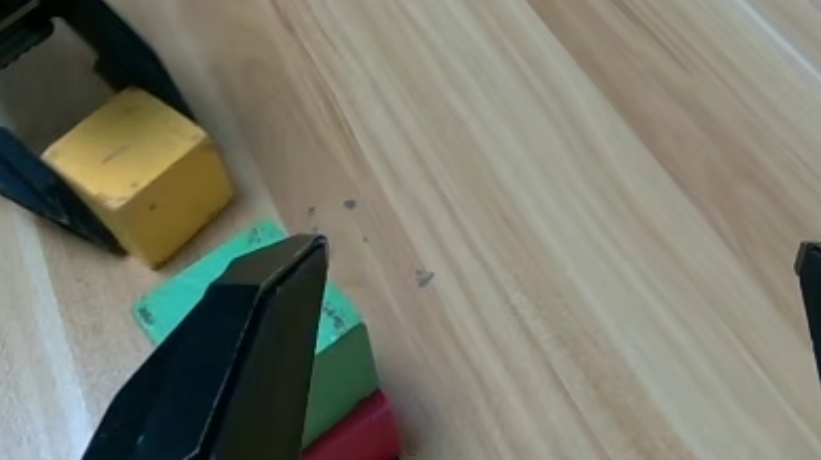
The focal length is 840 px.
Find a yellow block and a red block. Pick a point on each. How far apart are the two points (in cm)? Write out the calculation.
Yellow block: at (136, 159), depth: about 27.8 cm
Red block: at (361, 444), depth: about 23.4 cm
Offset in the image plane: about 11.7 cm
Depth offset = 27.8 - 23.4 = 4.4 cm
Distance = sqrt(offset in the image plane^2 + depth offset^2) = sqrt(11.7^2 + 4.4^2) = 12.5 cm
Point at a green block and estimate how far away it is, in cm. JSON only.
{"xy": [342, 370], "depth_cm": 21.1}
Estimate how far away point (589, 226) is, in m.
0.304
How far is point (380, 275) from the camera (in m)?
0.292
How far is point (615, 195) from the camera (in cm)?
31.3
